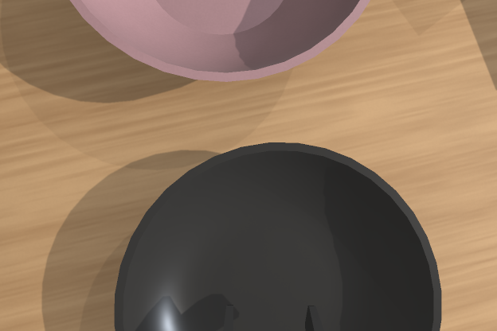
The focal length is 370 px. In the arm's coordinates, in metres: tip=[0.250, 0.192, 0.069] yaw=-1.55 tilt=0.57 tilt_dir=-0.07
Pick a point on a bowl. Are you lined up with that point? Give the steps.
Bowl: at (272, 266)
Spot straight below the gripper: (262, 297)
Error right in the picture: about 0.004 m
Error up in the picture: about 0.013 m
Picture right, in the arm's axes = (cos(yaw), sin(yaw)) = (cos(-1.55), sin(-1.55)) = (0.021, -1.000)
Picture up, in the arm's axes = (-sin(yaw), cos(yaw)) = (1.000, 0.021)
Move = error right * picture right + error up * picture up = 0.004 * (0.021, -1.000) + 0.013 * (1.000, 0.021) = (0.013, -0.004) m
Goal = tip + move = (0.250, 0.192) + (0.013, -0.004) = (0.263, 0.188) m
Distance to move = sqrt(0.013^2 + (-0.004)^2) = 0.014 m
Lined up (within 0.02 m)? 0.014 < 0.02, so yes
